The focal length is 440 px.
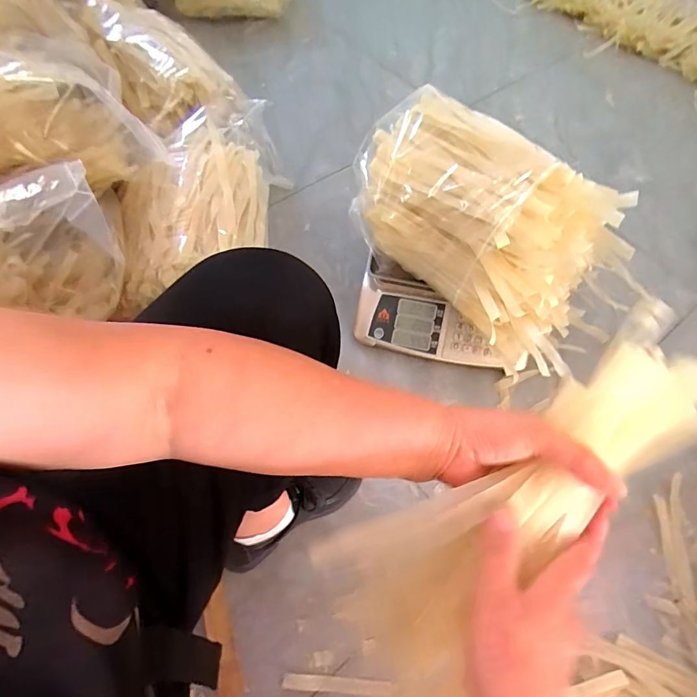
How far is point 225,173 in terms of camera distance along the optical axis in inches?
31.44

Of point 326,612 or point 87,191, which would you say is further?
point 326,612

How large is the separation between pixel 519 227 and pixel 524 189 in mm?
50

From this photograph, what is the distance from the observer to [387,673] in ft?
1.990

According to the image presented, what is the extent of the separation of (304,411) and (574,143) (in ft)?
4.246

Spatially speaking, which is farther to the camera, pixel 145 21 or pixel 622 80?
pixel 622 80

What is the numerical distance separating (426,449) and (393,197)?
510mm

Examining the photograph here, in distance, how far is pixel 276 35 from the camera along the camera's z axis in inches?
53.92

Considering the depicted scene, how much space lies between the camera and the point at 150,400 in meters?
0.261

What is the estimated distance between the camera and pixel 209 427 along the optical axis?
284mm

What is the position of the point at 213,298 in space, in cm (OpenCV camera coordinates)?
(-12.2, -4.6, 39.5)

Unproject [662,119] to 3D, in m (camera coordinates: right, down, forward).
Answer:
(0.924, -0.672, 1.278)

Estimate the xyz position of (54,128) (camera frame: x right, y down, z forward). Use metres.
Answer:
(-0.403, -0.301, 0.597)

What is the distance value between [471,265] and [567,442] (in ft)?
1.397

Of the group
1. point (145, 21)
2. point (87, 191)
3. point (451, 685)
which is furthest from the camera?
point (145, 21)

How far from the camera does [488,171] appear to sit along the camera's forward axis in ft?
2.062

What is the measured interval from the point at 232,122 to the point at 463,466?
0.780 m

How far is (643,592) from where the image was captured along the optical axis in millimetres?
680

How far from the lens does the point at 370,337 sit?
833mm

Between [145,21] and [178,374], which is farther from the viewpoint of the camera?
[145,21]

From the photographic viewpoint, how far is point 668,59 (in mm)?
1390

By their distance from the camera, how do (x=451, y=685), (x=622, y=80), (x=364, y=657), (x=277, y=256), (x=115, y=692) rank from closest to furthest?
1. (x=115, y=692)
2. (x=451, y=685)
3. (x=277, y=256)
4. (x=364, y=657)
5. (x=622, y=80)

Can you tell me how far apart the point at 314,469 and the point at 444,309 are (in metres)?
0.580
